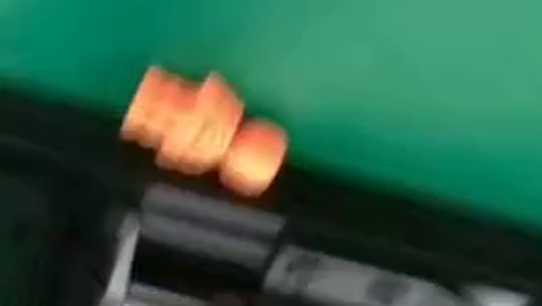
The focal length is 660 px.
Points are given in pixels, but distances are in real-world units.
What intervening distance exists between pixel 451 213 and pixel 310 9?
6.1 cm

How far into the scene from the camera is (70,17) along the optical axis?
125 mm

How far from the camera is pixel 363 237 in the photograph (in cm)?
14.0

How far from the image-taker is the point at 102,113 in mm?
145

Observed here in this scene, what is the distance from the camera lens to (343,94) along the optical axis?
133mm

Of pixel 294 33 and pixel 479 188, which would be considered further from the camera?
pixel 479 188

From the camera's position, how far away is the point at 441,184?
0.494 ft

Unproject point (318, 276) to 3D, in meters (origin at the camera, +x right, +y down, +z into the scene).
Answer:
(0.010, 0.027, 0.145)

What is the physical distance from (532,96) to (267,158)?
1.95 inches

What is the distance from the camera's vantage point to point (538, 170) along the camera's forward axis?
14.3 cm

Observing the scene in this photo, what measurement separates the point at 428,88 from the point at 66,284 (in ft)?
0.279

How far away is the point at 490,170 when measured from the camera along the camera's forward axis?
14.5cm

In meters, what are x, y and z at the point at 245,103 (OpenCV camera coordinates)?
(-0.006, -0.010, 0.138)

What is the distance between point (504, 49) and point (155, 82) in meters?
0.063

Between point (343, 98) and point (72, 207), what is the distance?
6.2 centimetres

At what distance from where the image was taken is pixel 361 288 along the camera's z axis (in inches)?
5.75

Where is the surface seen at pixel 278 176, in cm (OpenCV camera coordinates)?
(0.1, 0.5, 14.3)

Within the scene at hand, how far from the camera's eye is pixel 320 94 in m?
0.134

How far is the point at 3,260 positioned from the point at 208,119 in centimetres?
4.9
